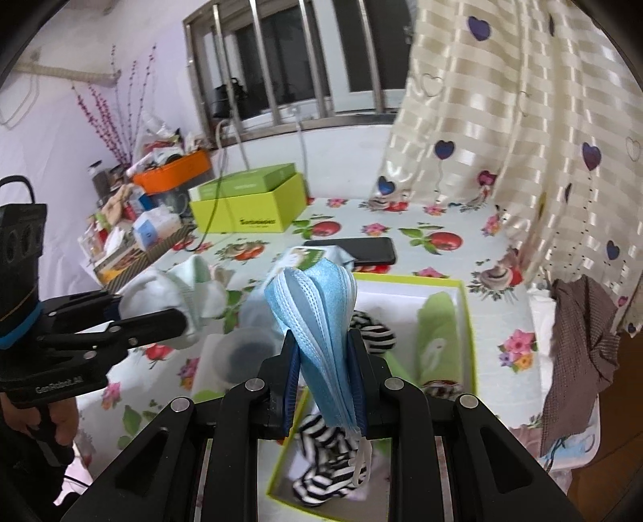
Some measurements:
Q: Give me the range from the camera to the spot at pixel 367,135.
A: 49.7cm
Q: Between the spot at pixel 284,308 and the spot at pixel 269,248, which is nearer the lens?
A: the spot at pixel 284,308
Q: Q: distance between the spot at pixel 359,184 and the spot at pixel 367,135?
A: 12.9cm
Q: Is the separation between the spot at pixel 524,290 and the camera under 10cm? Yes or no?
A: no
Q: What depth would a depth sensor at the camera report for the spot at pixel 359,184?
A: 58.2cm
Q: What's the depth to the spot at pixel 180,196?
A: 68.2cm
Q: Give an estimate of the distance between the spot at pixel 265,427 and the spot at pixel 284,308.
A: 6.5cm
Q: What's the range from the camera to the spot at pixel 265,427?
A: 6.4cm
